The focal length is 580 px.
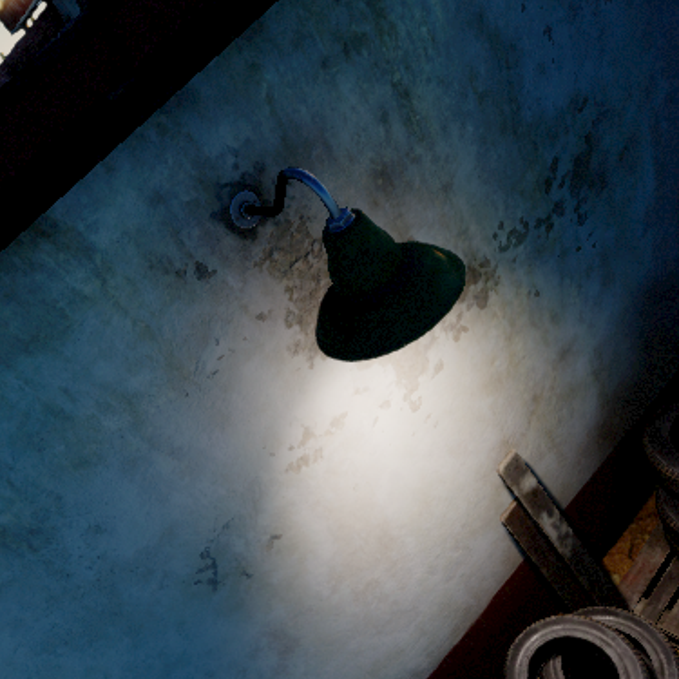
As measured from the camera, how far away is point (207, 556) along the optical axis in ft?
6.97

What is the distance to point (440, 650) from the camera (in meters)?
3.25

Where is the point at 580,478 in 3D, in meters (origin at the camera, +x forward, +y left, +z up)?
(3.69, -1.48, -0.89)

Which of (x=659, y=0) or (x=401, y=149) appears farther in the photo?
(x=659, y=0)

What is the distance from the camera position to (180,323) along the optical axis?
1.88m

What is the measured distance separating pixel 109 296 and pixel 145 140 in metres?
0.46

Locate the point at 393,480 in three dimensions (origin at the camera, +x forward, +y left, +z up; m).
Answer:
(2.67, -0.25, -0.67)

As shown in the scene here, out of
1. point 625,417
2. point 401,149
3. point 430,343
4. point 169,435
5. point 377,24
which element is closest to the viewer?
point 169,435

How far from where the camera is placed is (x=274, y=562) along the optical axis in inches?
92.1

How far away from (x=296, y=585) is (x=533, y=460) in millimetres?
1598

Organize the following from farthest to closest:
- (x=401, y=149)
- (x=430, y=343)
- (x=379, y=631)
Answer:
(x=379, y=631) → (x=430, y=343) → (x=401, y=149)

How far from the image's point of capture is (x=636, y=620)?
3.10 metres

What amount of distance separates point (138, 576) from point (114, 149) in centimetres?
143

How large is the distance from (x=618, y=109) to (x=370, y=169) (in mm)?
1471

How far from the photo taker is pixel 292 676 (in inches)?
101

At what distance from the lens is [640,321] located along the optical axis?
3629mm

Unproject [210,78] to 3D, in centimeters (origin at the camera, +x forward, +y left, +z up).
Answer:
(181, 39, 75)

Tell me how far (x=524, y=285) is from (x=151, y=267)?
182 centimetres

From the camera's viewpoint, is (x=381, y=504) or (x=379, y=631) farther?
(x=379, y=631)

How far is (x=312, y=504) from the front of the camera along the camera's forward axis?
94.4 inches

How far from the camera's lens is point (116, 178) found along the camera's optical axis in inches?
66.4

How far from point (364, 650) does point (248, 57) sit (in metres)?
2.67

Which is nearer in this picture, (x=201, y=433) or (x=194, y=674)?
(x=201, y=433)
